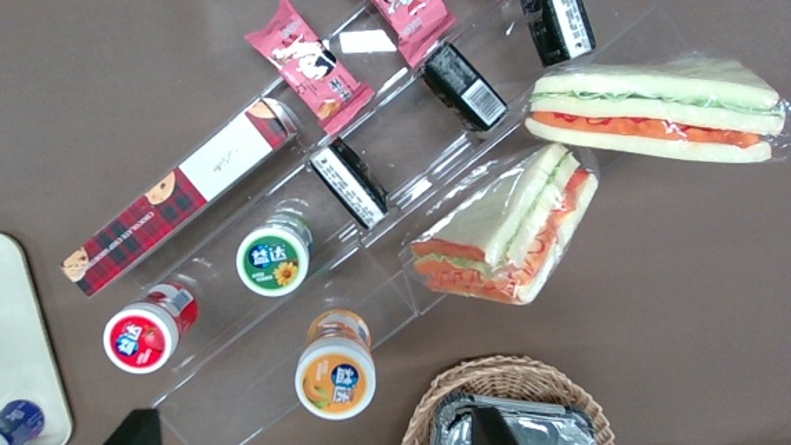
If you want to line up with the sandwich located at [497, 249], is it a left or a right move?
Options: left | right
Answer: right
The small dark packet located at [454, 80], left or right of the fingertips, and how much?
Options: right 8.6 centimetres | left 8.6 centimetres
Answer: right 8.6 centimetres
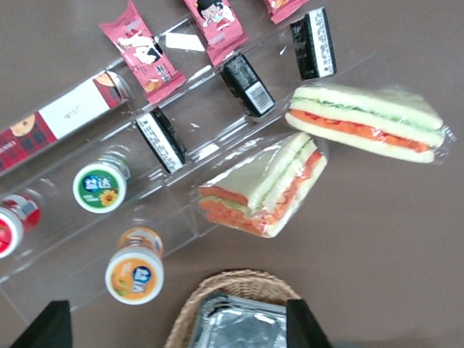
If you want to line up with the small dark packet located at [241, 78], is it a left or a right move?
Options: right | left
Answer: right
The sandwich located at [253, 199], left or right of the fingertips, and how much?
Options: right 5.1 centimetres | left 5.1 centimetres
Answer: right 5.1 centimetres
